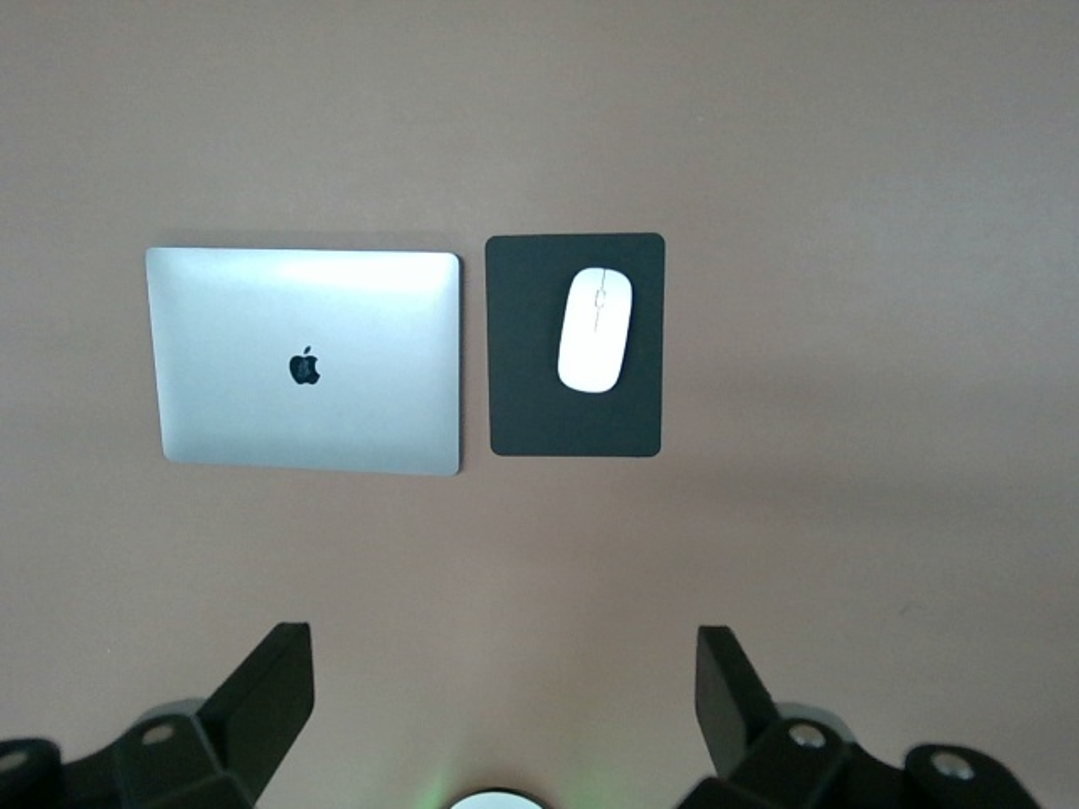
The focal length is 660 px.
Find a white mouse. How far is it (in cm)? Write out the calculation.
Position in the image: (601, 294)
Opposite edges: (585, 392), (605, 269)
Span in pixels = sqrt((605 - 585)**2 + (392 - 269)**2) = 125 px
Real span ~ 11.1 cm
Depth = focal length * real span / span in pixels = 660 * 11.1 / 125 = 58.6 cm
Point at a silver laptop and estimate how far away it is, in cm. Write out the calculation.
Position in the image: (300, 358)
Opposite edges: (155, 358), (459, 363)
Span in pixels = sqrt((459 - 155)**2 + (363 - 358)**2) = 304 px
Real span ~ 30.3 cm
Depth = focal length * real span / span in pixels = 660 * 30.3 / 304 = 65.8 cm
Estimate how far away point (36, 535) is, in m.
0.691
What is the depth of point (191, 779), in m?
0.089
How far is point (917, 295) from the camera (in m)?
0.583
